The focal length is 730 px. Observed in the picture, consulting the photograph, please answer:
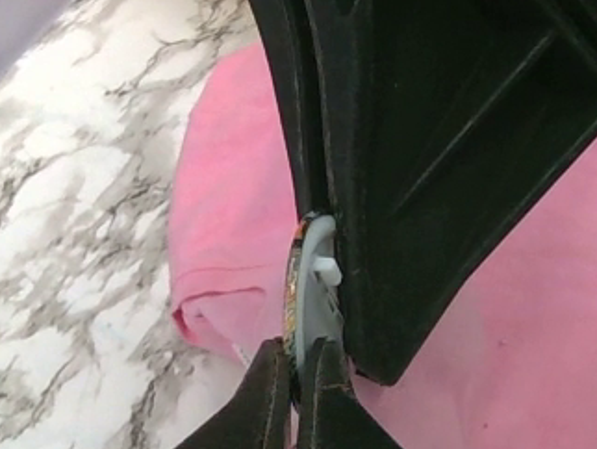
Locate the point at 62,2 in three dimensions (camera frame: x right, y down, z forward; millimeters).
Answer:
(-169, -158, 539)

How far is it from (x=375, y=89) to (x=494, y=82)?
0.99 inches

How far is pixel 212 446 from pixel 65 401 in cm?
32.8

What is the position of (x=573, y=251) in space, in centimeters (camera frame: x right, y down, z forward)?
(15.0, 1.5, 38.7)

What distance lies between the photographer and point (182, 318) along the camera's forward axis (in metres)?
0.401

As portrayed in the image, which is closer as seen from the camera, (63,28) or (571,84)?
(571,84)

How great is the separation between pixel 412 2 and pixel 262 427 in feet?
0.287

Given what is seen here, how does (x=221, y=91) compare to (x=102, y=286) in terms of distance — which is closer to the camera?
(x=102, y=286)

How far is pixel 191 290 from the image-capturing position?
40.8 centimetres

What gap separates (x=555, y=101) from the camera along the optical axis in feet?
0.504

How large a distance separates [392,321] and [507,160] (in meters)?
0.043

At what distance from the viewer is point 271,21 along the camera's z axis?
0.509 ft

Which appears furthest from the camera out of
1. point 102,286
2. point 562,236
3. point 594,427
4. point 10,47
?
point 10,47

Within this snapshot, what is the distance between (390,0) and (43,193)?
0.366 meters

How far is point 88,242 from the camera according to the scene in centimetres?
43.7

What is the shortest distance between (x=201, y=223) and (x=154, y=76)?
123mm

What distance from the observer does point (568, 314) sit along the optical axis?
370 millimetres

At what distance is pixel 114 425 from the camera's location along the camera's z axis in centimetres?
37.8

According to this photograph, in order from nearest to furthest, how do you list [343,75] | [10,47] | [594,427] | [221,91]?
1. [343,75]
2. [594,427]
3. [221,91]
4. [10,47]

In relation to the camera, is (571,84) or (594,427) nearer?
(571,84)

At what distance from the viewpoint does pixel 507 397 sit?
13.94 inches

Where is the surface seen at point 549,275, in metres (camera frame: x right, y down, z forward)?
(0.135, 0.027, 0.382)

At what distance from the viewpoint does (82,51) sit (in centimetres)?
51.6
